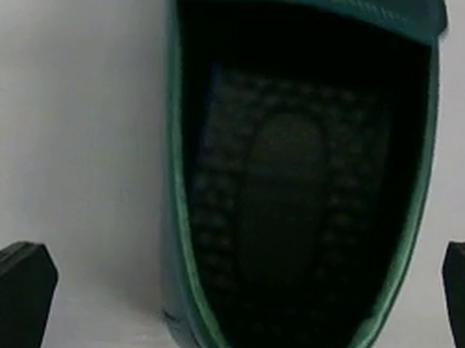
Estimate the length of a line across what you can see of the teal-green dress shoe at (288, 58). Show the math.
True span ≈ 8.8 cm
Opposite edges: (169, 58), (436, 58)
Apparent span = 436 − 169 = 267 px
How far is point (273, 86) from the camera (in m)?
0.27
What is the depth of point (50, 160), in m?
0.27
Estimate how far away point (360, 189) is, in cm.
27.2
